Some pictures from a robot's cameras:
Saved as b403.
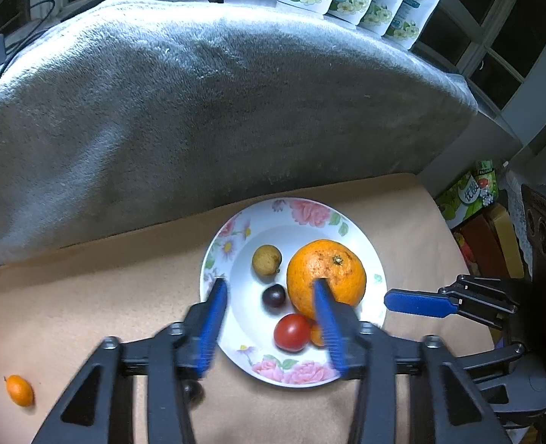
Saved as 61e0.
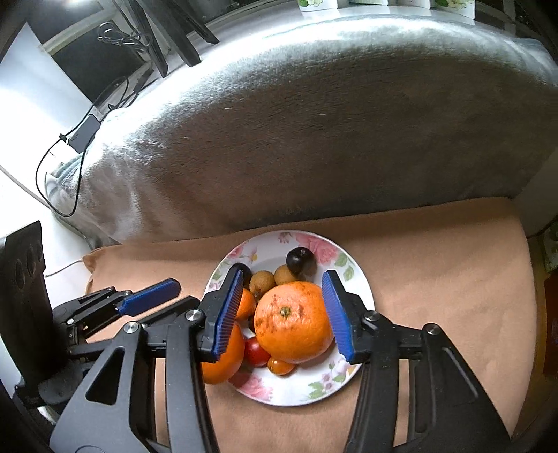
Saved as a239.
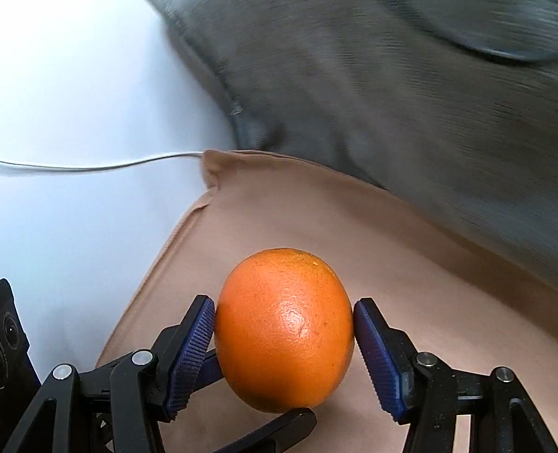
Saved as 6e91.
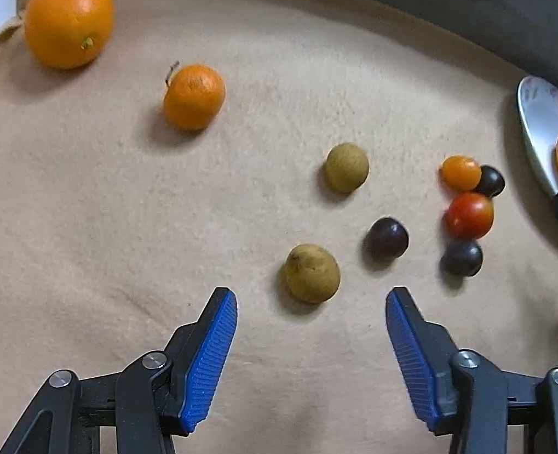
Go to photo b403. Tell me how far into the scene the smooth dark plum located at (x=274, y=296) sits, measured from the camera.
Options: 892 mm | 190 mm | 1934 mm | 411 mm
190 mm
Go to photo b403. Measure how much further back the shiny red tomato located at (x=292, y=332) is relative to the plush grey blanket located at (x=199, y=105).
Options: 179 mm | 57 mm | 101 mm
57 mm
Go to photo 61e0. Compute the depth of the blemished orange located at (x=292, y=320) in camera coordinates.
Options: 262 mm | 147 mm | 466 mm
147 mm
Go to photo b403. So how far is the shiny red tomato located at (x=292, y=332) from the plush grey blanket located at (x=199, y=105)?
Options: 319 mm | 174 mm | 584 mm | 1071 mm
174 mm
